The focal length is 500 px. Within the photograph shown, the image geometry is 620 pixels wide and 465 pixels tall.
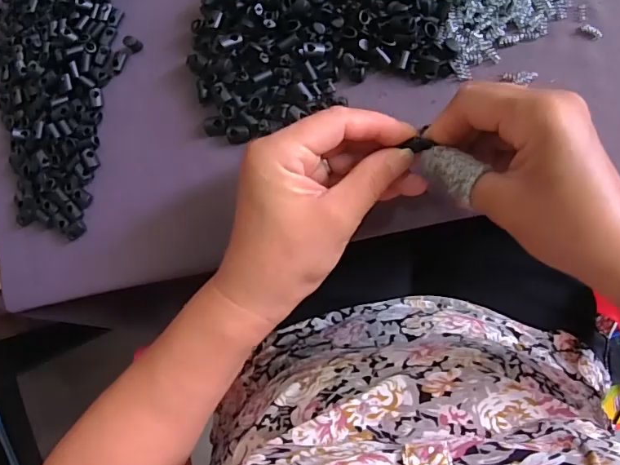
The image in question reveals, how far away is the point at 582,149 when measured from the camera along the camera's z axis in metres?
0.20

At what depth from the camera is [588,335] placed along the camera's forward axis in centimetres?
37.9

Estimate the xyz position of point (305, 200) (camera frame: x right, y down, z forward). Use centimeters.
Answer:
(-0.2, -1.5, 24.2)

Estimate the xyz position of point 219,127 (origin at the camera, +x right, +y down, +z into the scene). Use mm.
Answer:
(-58, -68, 316)

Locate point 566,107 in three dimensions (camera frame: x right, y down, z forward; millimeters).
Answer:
(115, -60, 201)

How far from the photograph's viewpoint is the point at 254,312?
25.2 cm

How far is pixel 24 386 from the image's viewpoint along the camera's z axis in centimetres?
65.4

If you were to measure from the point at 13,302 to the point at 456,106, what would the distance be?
0.34 m

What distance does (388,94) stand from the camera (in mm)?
310

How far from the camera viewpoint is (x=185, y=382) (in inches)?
10.20

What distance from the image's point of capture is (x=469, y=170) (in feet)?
0.78

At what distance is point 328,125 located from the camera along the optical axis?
0.25 m

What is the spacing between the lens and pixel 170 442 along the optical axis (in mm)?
269

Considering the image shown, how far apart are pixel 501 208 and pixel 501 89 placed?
0.06m
